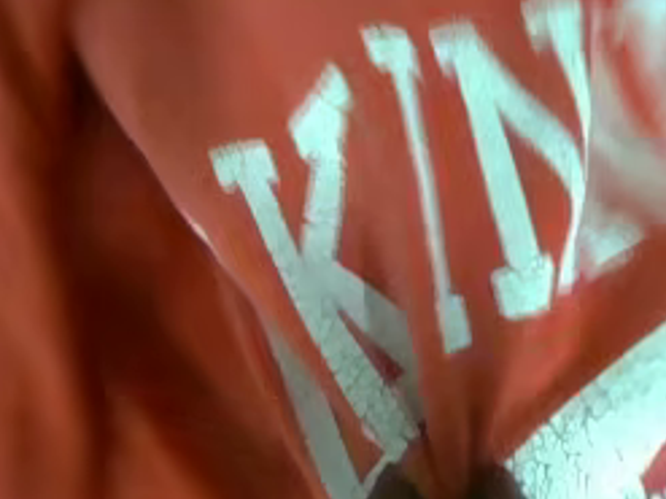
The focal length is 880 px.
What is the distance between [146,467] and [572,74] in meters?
0.094

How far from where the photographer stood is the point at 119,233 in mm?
161

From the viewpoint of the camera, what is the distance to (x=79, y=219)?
6.42 inches

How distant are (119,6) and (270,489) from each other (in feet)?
0.274

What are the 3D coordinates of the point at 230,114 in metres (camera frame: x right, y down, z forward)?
(-0.015, -0.021, 0.138)

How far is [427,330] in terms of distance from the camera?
12.4 cm

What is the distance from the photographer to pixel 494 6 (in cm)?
13.9

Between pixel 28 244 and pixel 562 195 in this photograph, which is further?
pixel 28 244

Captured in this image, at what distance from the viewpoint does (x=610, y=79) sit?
0.136m

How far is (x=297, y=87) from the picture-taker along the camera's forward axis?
5.42 inches

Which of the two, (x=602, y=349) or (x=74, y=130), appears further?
(x=74, y=130)

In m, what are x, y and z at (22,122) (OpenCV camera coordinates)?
(-0.054, -0.023, 0.162)

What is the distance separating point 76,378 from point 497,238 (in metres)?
0.075

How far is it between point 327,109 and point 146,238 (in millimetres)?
43

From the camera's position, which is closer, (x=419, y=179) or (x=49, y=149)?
(x=419, y=179)

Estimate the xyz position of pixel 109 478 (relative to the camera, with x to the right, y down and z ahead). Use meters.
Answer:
(-0.036, 0.037, 0.152)

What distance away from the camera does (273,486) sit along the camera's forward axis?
143 mm

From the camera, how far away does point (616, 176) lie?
0.430 ft

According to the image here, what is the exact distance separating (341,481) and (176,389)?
3.7 cm

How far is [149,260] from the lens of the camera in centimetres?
15.7
